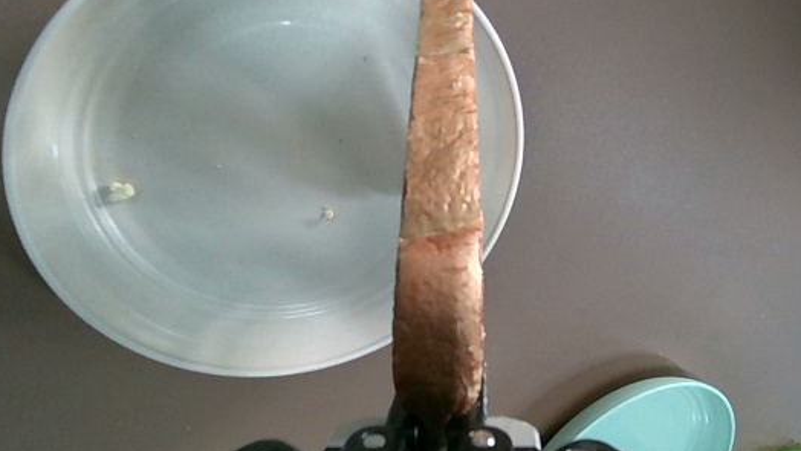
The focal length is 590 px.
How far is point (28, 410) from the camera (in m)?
0.258
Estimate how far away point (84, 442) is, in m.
0.274
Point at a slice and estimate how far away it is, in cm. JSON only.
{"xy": [437, 317], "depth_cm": 12.1}
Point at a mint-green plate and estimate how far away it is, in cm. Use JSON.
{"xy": [673, 424], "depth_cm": 47.3}
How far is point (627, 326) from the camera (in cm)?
40.8
